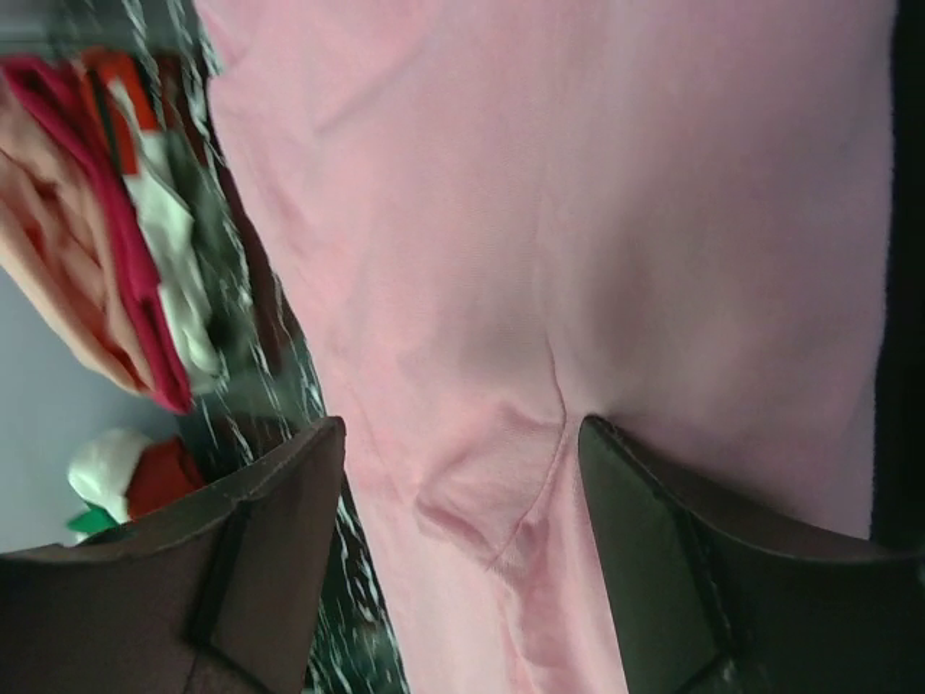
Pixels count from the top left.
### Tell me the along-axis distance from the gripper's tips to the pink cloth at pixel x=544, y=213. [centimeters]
3.4 cm

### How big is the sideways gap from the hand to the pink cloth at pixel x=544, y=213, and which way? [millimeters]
Right: 20 mm

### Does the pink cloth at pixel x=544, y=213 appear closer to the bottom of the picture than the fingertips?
No

